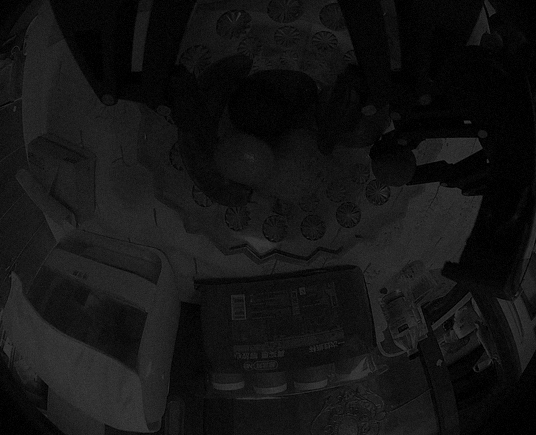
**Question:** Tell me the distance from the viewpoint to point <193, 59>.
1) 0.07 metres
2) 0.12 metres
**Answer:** 2) 0.12 metres

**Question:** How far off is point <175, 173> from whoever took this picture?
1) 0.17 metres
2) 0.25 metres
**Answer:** 1) 0.17 metres

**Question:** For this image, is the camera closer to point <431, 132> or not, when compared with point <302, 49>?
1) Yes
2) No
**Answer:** 1) Yes

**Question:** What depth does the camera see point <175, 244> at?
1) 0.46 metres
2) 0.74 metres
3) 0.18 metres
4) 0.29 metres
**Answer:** 4) 0.29 metres

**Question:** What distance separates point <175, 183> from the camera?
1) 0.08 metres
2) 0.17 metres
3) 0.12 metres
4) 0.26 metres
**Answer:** 2) 0.17 metres

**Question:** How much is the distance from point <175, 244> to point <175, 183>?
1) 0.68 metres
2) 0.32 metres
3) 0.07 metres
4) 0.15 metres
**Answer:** 4) 0.15 metres

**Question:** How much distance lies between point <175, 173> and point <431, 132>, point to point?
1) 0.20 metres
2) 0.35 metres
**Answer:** 1) 0.20 metres

